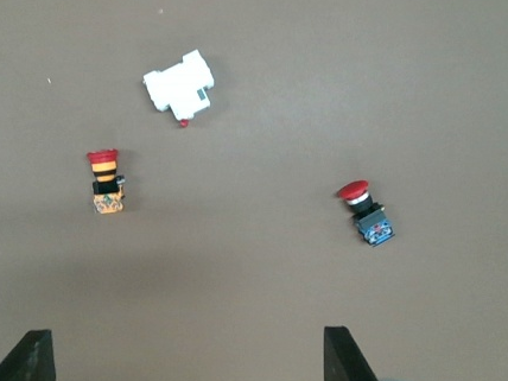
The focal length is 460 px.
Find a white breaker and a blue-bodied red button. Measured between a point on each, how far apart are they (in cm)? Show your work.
White breaker: at (182, 87), depth ≈ 54.9 cm
Blue-bodied red button: at (366, 215), depth ≈ 57.0 cm
Difference across the image ≈ 27.5 cm
Depth difference = 57.0 - 54.9 = 2.1 cm
Distance = sqrt(difference across the image^2 + depth difference^2) = sqrt(27.5^2 + 2.1^2) = 27.6 cm
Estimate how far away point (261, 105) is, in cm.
58.2
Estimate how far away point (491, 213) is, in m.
0.589
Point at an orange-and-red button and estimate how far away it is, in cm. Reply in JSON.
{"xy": [108, 182], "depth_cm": 56.5}
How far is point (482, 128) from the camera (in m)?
0.583
